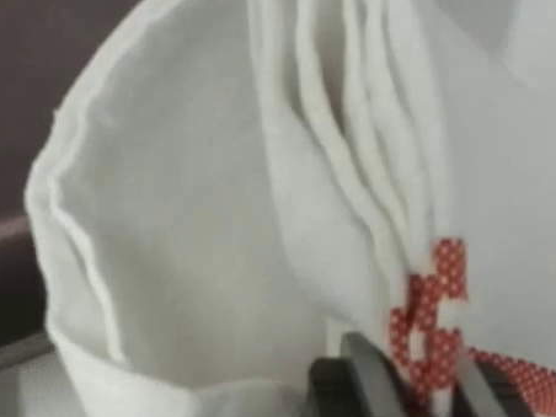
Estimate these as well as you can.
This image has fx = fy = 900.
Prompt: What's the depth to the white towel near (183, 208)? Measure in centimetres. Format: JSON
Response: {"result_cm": 17.3}

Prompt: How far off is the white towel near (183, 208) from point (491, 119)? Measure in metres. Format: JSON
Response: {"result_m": 0.058}

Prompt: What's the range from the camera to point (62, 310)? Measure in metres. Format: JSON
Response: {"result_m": 0.167}

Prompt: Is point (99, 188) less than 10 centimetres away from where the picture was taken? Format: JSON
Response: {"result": false}

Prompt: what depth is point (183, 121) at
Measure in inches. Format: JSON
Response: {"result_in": 6.8}

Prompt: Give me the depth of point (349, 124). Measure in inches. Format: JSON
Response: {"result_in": 6.3}

